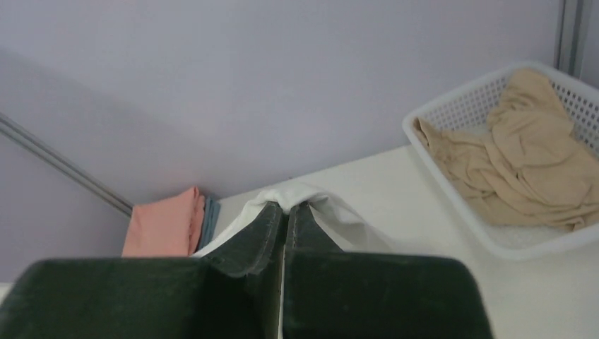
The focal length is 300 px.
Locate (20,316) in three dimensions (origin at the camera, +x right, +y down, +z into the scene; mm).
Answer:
(-28, 15, 31)

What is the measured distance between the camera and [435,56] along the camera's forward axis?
574 mm

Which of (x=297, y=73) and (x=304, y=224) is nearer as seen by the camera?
(x=304, y=224)

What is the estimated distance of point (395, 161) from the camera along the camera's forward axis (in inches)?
27.39

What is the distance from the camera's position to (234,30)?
1.854ft

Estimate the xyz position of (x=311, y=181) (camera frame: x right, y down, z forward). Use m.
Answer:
(0.040, 0.036, 0.783)

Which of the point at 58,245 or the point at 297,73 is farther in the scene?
the point at 58,245

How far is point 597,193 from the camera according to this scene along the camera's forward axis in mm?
434

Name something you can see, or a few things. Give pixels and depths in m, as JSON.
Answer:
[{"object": "tan t-shirt", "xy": [522, 162], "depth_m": 0.487}]

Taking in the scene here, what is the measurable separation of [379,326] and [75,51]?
0.795 metres

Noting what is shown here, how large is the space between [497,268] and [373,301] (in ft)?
1.790

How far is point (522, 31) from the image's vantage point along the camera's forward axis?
0.531 meters

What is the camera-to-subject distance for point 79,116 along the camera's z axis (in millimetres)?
746

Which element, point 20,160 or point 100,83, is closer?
point 100,83

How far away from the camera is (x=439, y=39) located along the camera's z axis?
551 mm

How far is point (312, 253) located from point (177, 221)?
0.856 m

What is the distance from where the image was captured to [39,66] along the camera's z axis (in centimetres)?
65.1

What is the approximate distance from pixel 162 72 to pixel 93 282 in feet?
2.283
